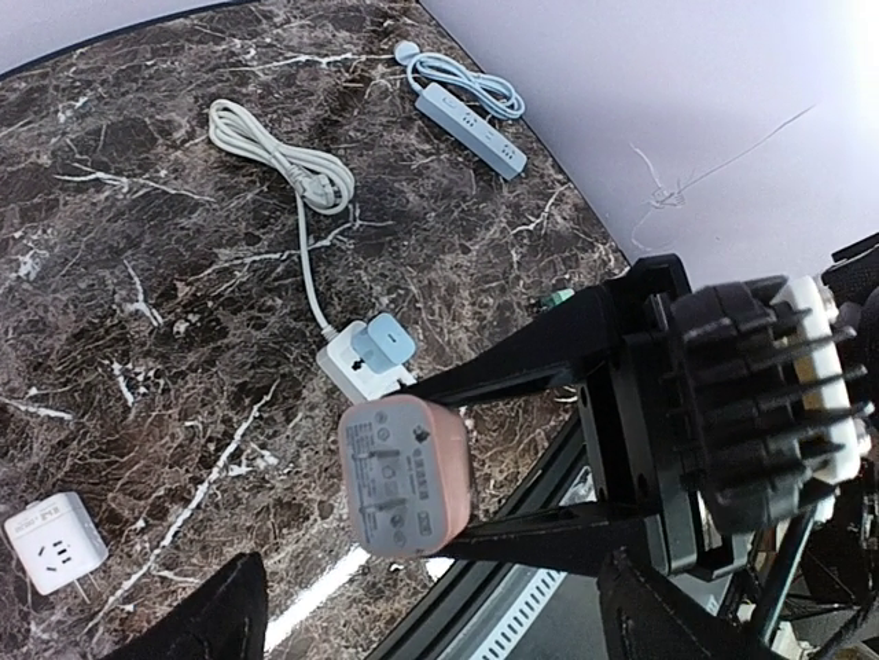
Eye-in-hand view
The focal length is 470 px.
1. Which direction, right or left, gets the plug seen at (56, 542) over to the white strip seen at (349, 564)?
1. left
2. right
2.
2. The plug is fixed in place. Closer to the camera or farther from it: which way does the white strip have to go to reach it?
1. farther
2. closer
2.
